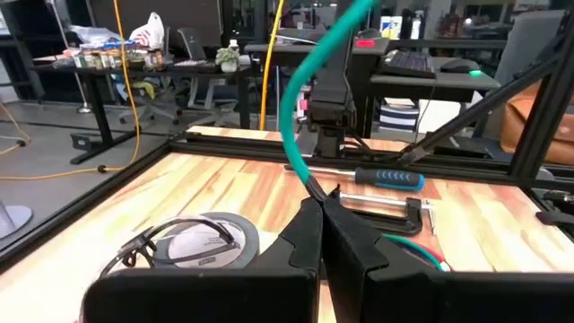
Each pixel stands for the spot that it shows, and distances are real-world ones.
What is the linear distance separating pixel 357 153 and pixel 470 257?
0.298 m

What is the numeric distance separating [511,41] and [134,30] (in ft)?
11.399

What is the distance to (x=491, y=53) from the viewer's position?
10.043ft

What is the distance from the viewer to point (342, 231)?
0.078 metres

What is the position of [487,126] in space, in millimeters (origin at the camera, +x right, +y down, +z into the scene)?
(974, -185, 1417)

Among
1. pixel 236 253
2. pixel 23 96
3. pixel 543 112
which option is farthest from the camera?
pixel 23 96

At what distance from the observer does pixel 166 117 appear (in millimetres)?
3460

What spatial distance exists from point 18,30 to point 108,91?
4.108 ft

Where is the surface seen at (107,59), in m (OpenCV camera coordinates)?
(-1.236, -0.710, 1.947)

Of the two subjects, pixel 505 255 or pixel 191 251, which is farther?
pixel 505 255

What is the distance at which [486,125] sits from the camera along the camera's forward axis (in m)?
1.415

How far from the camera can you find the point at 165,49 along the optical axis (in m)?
3.091

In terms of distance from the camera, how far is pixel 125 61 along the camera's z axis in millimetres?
1859

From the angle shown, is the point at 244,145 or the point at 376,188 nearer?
the point at 376,188

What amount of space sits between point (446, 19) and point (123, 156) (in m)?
3.542

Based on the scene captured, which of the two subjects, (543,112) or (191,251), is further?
(543,112)

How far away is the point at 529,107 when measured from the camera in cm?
124.6

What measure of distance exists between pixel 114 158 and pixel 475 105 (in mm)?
2727

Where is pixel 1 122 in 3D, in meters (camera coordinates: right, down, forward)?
(-3.342, -0.487, 3.337)

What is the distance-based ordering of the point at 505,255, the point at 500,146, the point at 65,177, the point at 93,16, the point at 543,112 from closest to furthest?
the point at 505,255, the point at 543,112, the point at 500,146, the point at 65,177, the point at 93,16

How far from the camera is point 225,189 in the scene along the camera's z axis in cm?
53.0

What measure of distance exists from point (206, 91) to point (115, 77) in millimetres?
1235

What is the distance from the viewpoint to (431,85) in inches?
33.59
